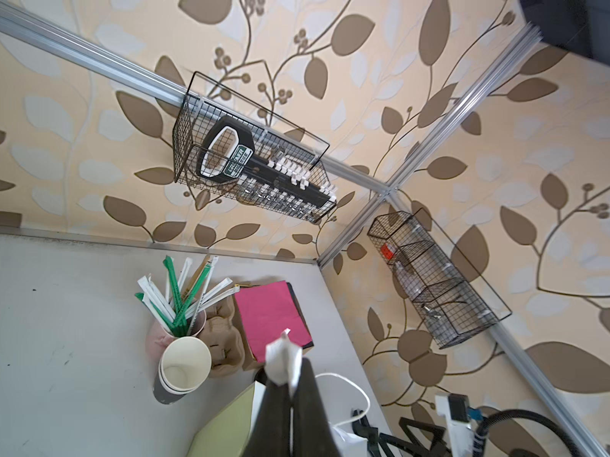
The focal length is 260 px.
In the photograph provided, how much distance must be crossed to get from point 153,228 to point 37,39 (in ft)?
1.395

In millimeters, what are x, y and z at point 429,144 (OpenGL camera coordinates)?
(404, 256, -853)

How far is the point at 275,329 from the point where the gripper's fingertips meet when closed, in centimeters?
65.1

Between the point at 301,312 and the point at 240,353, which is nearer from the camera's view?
the point at 240,353

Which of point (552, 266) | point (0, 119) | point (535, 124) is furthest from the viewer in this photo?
point (535, 124)

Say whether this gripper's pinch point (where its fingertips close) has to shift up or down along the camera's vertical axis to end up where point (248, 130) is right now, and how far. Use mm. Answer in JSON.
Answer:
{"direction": "up", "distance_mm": 213}

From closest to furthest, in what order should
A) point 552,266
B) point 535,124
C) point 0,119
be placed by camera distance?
point 0,119 < point 552,266 < point 535,124

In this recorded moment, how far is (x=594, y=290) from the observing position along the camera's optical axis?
1.842ft

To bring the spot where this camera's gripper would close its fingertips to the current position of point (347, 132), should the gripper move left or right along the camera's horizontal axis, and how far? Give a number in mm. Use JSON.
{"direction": "right", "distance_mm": 123}

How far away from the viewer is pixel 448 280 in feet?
2.424

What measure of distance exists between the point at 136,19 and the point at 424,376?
3.449ft

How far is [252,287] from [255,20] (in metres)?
0.598

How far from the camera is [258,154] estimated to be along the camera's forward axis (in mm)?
488

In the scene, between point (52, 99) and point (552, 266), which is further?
point (552, 266)

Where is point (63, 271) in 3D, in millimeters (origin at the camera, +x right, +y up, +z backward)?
(-535, -89, -537)

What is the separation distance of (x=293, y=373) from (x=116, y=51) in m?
0.562

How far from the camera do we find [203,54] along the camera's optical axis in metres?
0.467

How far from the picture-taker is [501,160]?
28.31 inches

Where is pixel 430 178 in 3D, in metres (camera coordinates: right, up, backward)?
(0.409, 0.152, -0.857)

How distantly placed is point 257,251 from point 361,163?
0.469 m

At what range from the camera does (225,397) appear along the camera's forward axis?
0.569 metres

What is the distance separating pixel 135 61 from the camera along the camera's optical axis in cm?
43.4

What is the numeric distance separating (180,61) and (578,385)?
100.2cm

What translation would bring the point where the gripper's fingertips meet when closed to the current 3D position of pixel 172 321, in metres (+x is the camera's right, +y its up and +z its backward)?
(-0.274, -0.133, -0.428)

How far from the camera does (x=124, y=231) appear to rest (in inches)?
26.33

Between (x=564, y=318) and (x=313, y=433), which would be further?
(x=564, y=318)

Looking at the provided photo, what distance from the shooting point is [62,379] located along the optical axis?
1.421 ft
